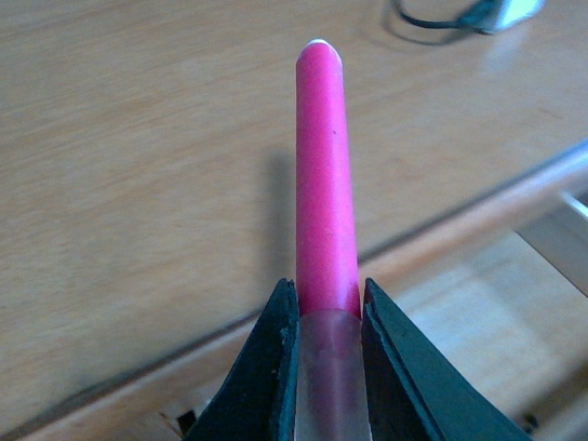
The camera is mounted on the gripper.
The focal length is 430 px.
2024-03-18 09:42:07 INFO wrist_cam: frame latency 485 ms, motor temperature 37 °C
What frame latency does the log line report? The log line reports a frame latency of 485 ms.
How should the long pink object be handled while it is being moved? It should be held with a steady, moderate grip so that it neither slips nor is crushed.
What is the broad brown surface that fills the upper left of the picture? It appears to be a wooden tabletop.
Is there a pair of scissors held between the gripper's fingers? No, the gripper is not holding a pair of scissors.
Where along the depth axis is the point at (323, 174), counting from the camera? Use a full sentence. From the lens, the point at (323, 174) is about 12.4 centimeters away.
